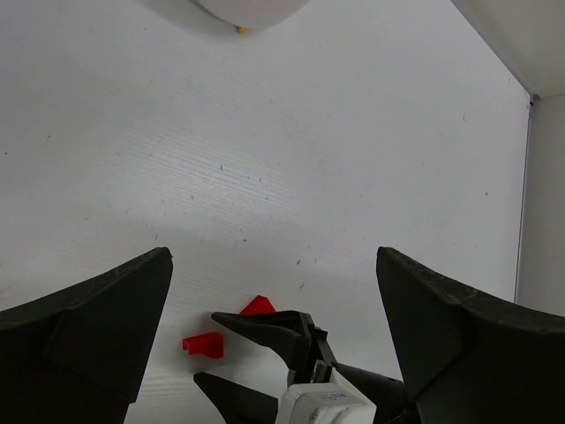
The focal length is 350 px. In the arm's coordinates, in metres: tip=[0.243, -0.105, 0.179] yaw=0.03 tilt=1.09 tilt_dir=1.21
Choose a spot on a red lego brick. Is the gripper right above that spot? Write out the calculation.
Red lego brick: pixel (208, 344)
Going straight down, the gripper lands at: (158, 249)
Error right in the picture ≈ 0.042 m
Error up in the picture ≈ -0.085 m
Picture right, in the arm's axes = (cos(yaw), sin(yaw)) = (cos(0.03), sin(0.03)) = (1.000, 0.030)
Picture up, in the arm's axes = (-sin(yaw), cos(yaw)) = (-0.030, 1.000)
Move = error right × picture right + error up × picture up = 0.042 × (1.000, 0.030) + (-0.085) × (-0.030, 1.000) = (0.045, -0.084) m
Target = tip + move = (0.243, -0.105) + (0.045, -0.084) = (0.288, -0.189) m
Length of the move = √(0.045² + (-0.084)²) = 0.095 m
Lined up (within 0.02 m)? 0.095 ≥ 0.02, so no
